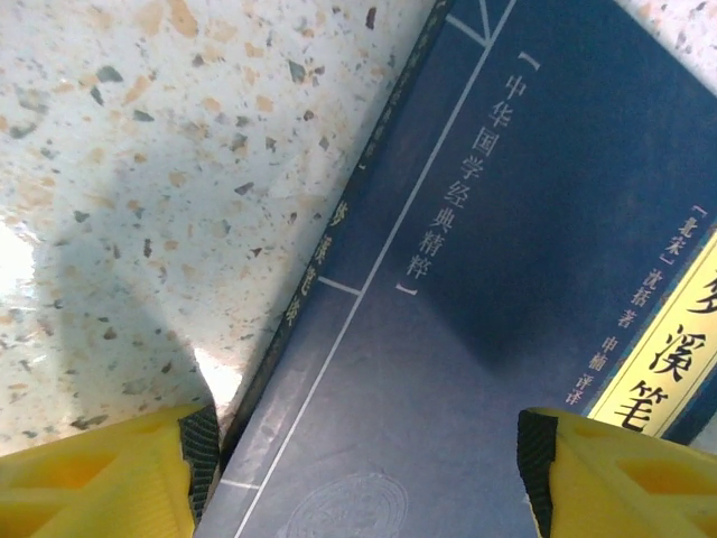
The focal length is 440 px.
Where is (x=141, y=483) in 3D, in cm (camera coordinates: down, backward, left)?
(3.3, -6.6, 3.3)

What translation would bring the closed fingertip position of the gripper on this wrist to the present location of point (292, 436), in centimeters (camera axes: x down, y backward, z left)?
(0.2, -0.1, 1.5)

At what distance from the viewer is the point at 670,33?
0.092m

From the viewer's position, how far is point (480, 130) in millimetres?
82

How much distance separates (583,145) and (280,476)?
9.6cm

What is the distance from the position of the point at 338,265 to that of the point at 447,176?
0.087ft

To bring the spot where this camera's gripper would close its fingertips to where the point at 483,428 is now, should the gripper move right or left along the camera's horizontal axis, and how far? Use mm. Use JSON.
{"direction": "right", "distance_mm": 30}

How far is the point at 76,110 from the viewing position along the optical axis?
0.221 feet

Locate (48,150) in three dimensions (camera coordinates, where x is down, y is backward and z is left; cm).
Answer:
(-1.9, -6.8, 4.9)

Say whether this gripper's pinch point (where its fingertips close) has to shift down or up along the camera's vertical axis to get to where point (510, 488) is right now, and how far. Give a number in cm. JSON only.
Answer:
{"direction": "down", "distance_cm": 2.5}

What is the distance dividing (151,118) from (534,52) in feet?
0.226

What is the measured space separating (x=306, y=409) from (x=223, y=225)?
0.042 metres

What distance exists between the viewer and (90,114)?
0.068m

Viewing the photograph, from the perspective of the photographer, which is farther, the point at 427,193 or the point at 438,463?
the point at 438,463

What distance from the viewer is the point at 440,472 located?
10.9cm

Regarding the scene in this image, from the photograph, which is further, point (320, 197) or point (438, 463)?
point (438, 463)

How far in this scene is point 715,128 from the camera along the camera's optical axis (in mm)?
97

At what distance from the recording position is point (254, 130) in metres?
0.076

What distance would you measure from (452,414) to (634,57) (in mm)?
85

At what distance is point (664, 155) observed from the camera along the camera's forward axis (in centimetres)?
9.6

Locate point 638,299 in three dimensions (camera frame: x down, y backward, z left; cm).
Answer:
(0.8, -10.7, -6.9)

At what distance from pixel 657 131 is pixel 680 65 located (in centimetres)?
1.4

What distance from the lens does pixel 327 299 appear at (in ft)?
0.279

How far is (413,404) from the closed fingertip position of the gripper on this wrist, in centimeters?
1.3
